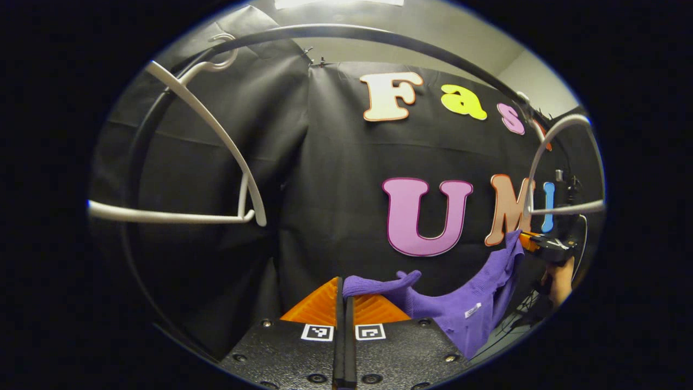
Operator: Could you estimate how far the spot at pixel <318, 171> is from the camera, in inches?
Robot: 25.0 inches
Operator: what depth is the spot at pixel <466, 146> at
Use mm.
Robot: 537 millimeters
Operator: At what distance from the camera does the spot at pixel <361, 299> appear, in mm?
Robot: 101 millimeters
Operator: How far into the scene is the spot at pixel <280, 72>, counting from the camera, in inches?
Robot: 17.4 inches
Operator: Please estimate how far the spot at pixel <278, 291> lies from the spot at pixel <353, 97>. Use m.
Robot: 0.921 meters
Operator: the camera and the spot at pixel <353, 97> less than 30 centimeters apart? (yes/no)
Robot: no
